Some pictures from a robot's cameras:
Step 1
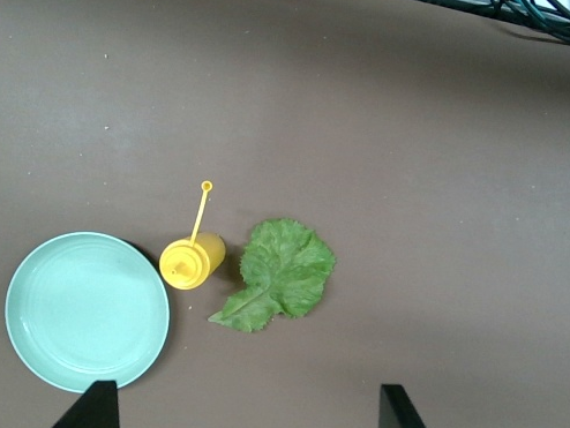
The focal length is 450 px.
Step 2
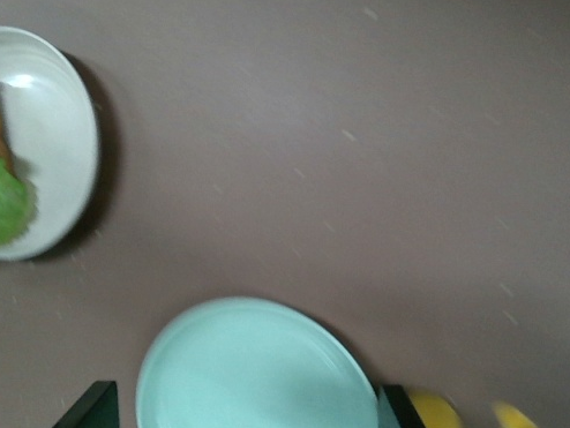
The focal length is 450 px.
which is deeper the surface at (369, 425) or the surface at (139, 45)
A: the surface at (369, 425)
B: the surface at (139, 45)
B: the surface at (139, 45)
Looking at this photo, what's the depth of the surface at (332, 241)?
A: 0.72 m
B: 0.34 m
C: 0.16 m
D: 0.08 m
B: 0.34 m
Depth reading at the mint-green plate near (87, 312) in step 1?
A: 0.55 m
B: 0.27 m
A: 0.55 m
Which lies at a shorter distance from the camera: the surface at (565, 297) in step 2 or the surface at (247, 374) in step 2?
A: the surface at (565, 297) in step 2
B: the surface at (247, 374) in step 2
A: the surface at (565, 297) in step 2
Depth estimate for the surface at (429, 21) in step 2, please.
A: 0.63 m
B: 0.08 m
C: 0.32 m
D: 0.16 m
C: 0.32 m
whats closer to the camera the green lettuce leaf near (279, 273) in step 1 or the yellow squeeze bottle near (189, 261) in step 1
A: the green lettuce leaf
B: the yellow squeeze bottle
B: the yellow squeeze bottle
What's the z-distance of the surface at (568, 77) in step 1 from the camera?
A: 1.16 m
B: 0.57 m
B: 0.57 m
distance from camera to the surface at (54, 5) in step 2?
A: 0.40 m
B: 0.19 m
A: 0.40 m
